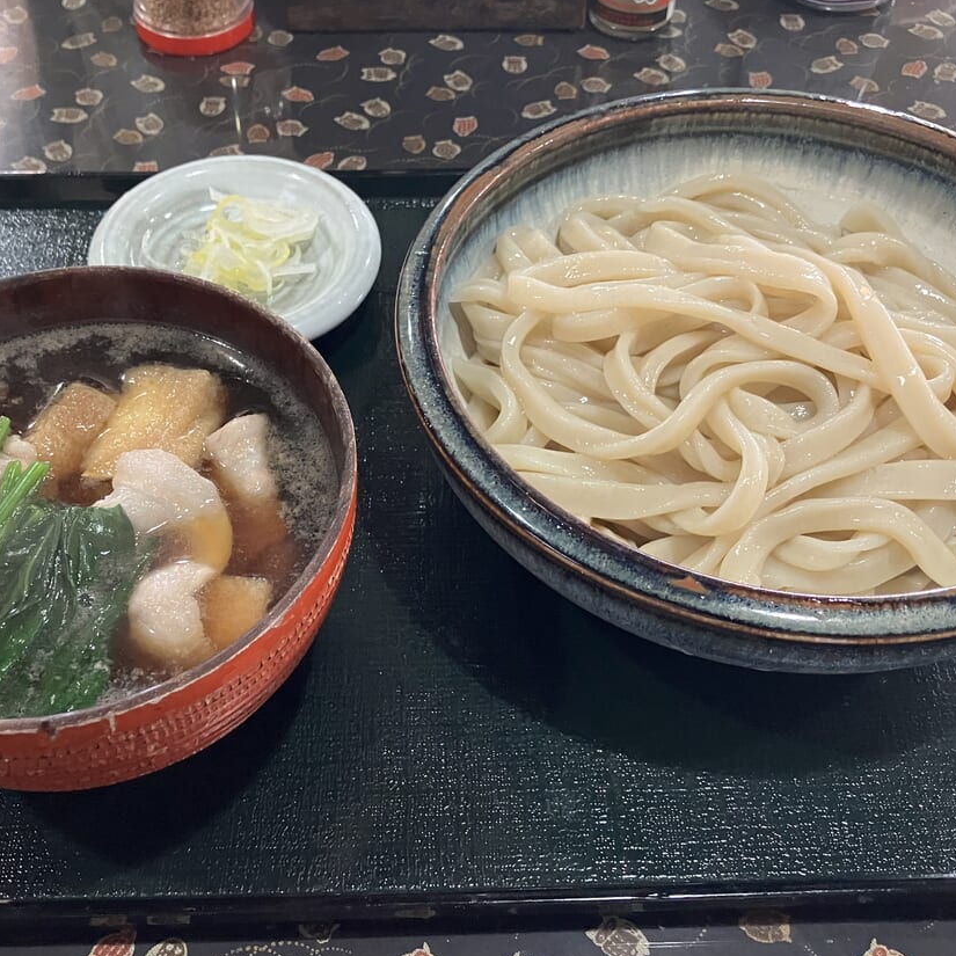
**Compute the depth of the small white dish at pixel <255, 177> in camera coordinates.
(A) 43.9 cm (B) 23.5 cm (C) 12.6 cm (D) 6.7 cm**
A

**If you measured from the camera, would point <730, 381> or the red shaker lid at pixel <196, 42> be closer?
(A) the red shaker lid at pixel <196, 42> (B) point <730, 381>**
B

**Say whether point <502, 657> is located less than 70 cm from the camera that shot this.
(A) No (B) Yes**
B

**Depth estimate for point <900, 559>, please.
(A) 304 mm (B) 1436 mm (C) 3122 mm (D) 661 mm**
A

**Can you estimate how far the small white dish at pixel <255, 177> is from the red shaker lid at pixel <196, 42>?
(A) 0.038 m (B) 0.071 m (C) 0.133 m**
C

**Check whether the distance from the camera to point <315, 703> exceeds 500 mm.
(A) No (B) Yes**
A

